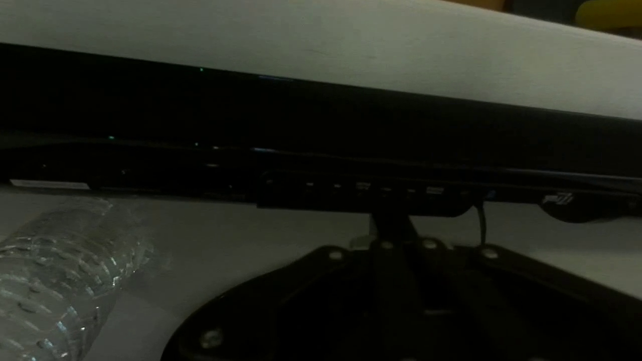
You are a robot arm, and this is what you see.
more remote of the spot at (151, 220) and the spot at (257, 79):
the spot at (151, 220)
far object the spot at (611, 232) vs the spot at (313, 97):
the spot at (611, 232)
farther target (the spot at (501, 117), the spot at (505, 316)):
the spot at (501, 117)
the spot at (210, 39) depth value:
23.2 centimeters
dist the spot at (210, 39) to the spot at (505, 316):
22.2 centimeters
